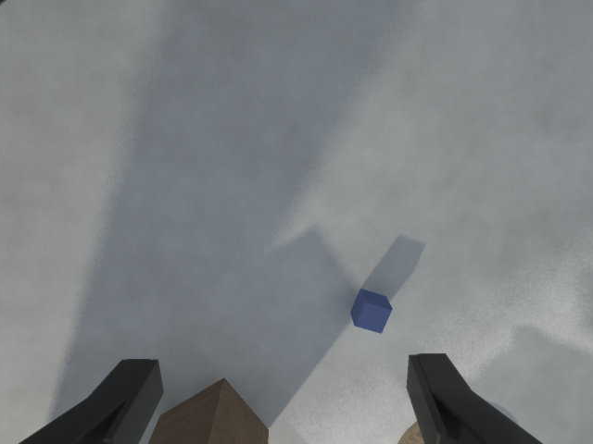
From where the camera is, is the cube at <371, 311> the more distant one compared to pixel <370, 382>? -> no
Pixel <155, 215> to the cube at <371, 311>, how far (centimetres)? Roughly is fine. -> It's about 16 centimetres.
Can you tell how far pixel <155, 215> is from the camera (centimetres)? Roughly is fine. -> 25 centimetres, roughly.
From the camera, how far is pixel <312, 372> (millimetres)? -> Pixel <312, 372> sits about 288 millimetres away.
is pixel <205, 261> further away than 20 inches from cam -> no
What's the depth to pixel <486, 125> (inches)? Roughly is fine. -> Pixel <486, 125> sits about 9 inches away.
